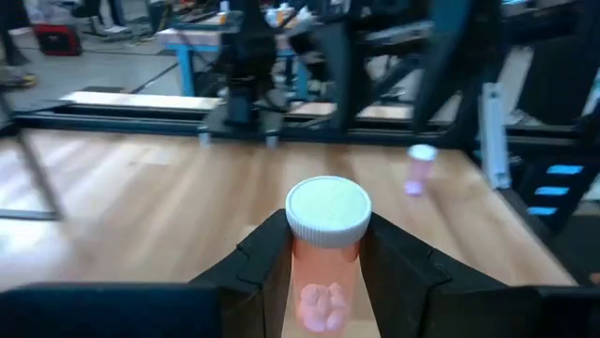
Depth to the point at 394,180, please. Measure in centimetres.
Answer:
Approximately 41.4 centimeters.
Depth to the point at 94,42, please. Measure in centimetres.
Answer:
Approximately 443.7 centimeters.
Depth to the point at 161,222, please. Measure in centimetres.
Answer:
Approximately 32.7 centimeters.
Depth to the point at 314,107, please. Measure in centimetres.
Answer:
Approximately 53.0 centimeters.
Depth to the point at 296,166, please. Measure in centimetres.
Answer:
Approximately 43.6 centimeters.
